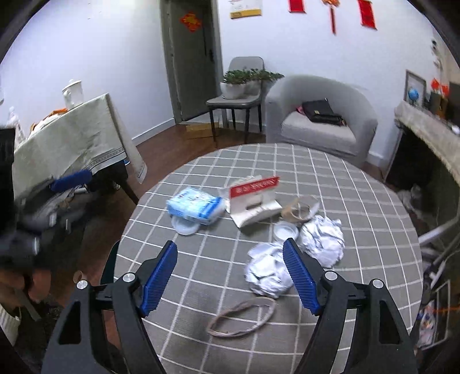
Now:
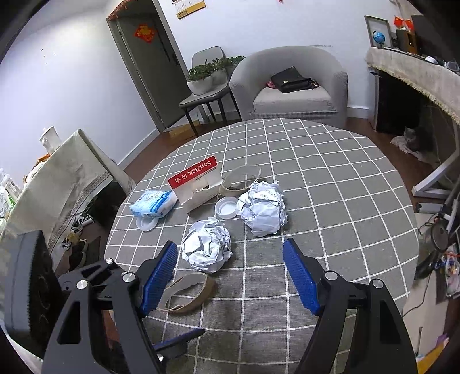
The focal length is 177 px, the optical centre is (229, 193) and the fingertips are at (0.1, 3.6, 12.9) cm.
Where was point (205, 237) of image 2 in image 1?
[281, 262]
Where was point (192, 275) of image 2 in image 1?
[258, 299]
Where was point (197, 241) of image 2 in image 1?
[272, 266]
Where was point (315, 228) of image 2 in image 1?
[358, 267]
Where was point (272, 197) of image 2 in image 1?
[338, 235]
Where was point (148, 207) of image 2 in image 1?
[195, 210]
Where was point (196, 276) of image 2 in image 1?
[261, 300]
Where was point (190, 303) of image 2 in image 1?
[253, 328]
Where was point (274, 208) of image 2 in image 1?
[338, 245]
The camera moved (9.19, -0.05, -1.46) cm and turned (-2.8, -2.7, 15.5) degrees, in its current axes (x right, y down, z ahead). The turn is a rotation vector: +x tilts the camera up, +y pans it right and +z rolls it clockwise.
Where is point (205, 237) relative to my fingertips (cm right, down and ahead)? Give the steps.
In image 1: (281, 262)
Lens distortion: small
With the camera's turn undone = (281, 262) rotated by (2.8, 2.7, -15.5) degrees = (305, 236)
Disparity in x = 305 - 205 = 100 px
Pixels from centre = 305 - 229 = 76 px
Depth = (focal length * move right - pixels from centre * move ahead) / disparity = (177 * 9.19 - 76 * (-1.46)) / 100 = (1626.63 - (-110.96)) / 100 = 1737.59 / 100 = 17.4 cm
Right of the camera ≈ -2.5 cm
Down from the camera ≈ 4.4 cm
From the fingertips = (right, down, depth) - fingertips = (-2.5, 4.4, 17.4) - (0.1, 3.6, 12.9) = (-2.6, 0.8, 4.5) cm
Would closing now pinch that exact spot? no
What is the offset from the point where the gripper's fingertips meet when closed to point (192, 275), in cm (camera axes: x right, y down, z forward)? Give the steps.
In image 1: (258, 299)
Lens distortion: too large to triangulate
Depth ≈ 15.9 cm
Right of the camera ≈ -3.7 cm
Down from the camera ≈ 8.1 cm
From the fingertips = (right, down, depth) - fingertips = (-3.7, 8.1, 15.9) - (0.1, 3.6, 12.9) = (-3.8, 4.5, 3.0) cm
Would closing now pinch that exact spot? no
